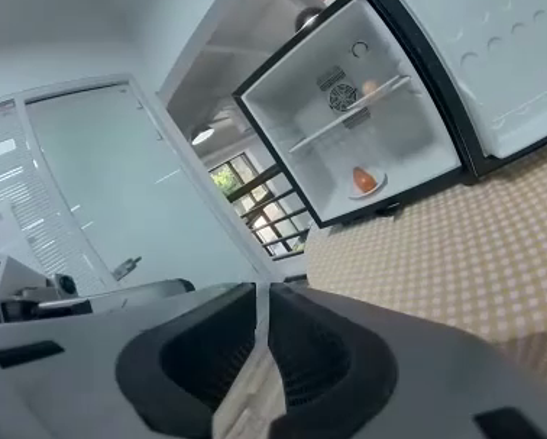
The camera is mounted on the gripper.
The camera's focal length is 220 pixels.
**how far between the spot at pixel (197, 42) and the spot at pixel (280, 113)
A. 7.549 m
B. 4.309 m
C. 1.404 m
D. 2.459 m**
C.

**From where this photo was taken, how far away is the spot at pixel (442, 280)?
A. 0.117 m
B. 0.296 m
C. 0.472 m
D. 0.186 m**
B.

**If you measured from the camera, would the spot at pixel (99, 25) or the spot at pixel (65, 197) be closer?
A. the spot at pixel (65, 197)
B. the spot at pixel (99, 25)**
A.

**farther from camera: the spot at pixel (272, 274) or the spot at pixel (323, 110)?
A. the spot at pixel (272, 274)
B. the spot at pixel (323, 110)**
A.

**Which has the larger depth value, the spot at pixel (197, 42) or the spot at pixel (280, 113)?
A. the spot at pixel (280, 113)
B. the spot at pixel (197, 42)**
B.

**What's the distance between the spot at pixel (442, 280) and the spot at pixel (65, 197)?
A. 1.708 m
B. 1.034 m**
A.

